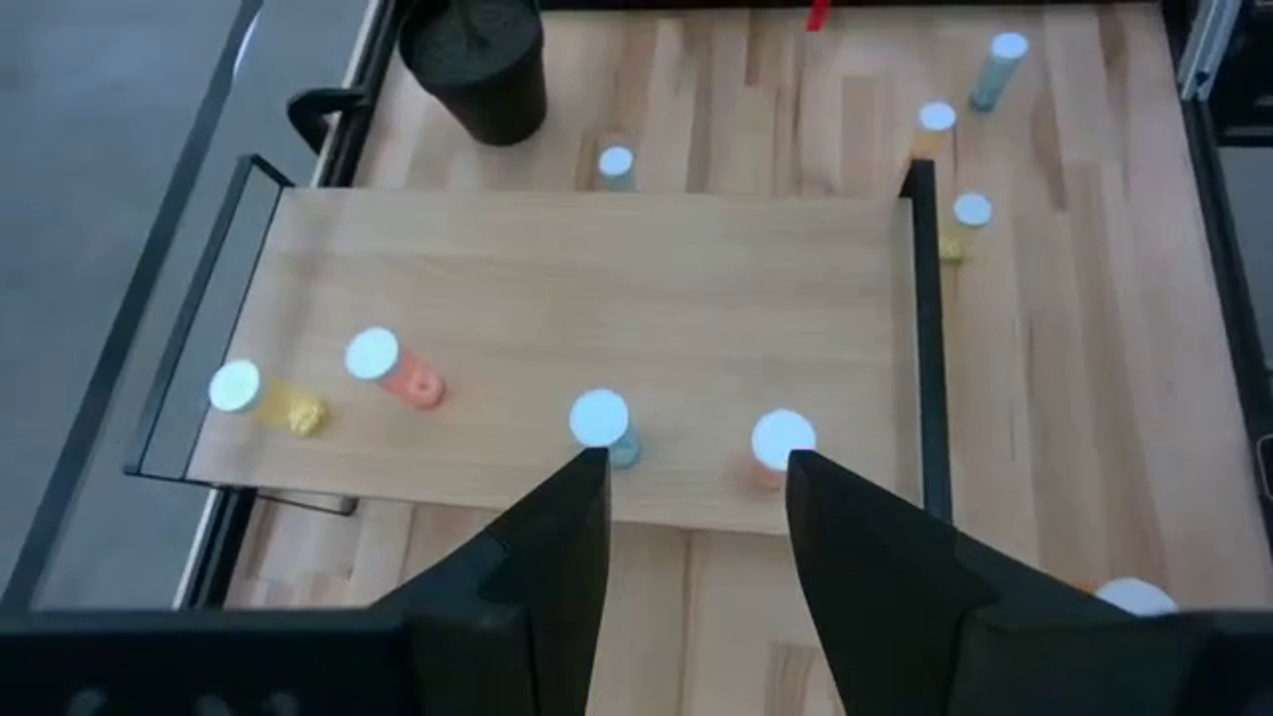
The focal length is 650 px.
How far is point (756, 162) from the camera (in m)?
0.562
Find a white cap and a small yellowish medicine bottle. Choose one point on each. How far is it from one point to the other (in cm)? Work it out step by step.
White cap: at (784, 434), depth ≈ 27.2 cm
Small yellowish medicine bottle: at (285, 408), depth ≈ 34.9 cm
Gap in the image plane ≈ 25.4 cm
Depth gap = 34.9 - 27.2 = 7.7 cm
Distance = sqrt(gap in the image plane^2 + depth gap^2) = sqrt(25.4^2 + 7.7^2) = 26.5 cm
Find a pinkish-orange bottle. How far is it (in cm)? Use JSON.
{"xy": [382, 364], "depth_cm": 30.4}
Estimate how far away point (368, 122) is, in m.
0.629
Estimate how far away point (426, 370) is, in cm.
35.4
